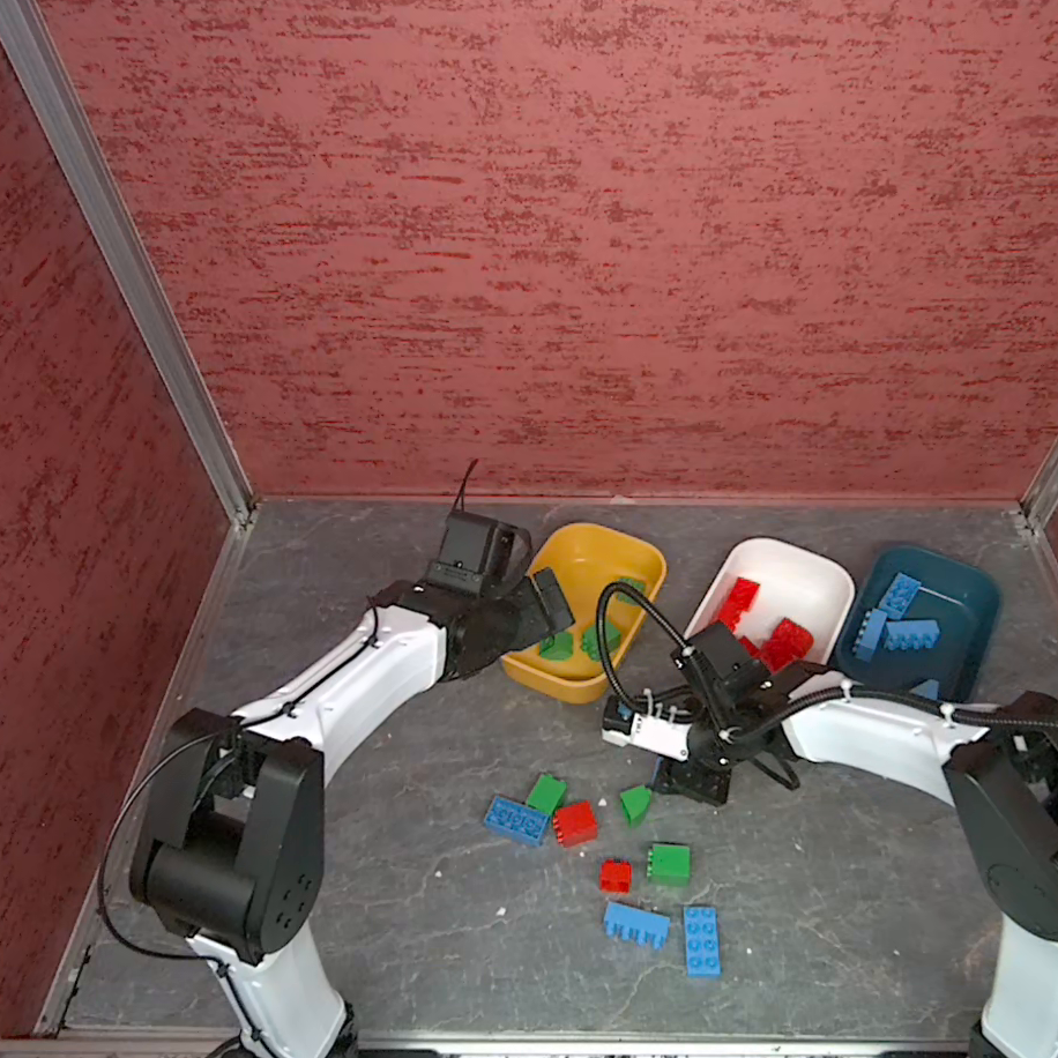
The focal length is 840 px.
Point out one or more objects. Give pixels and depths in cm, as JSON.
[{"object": "green lego pile", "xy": [545, 791], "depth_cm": 92.2}, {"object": "blue lego", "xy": [903, 591], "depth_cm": 111.1}, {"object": "red lego pile bottom", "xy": [576, 825], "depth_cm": 91.8}, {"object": "blue lego under pile", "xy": [524, 826], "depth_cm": 91.0}, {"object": "green lego near white bin", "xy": [594, 638], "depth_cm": 82.6}, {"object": "green lego small", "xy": [635, 804], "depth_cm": 91.6}]
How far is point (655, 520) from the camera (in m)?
1.22
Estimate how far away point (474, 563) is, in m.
0.73
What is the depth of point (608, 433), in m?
1.17
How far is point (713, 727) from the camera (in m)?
0.81
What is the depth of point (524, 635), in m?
0.85
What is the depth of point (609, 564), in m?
1.13
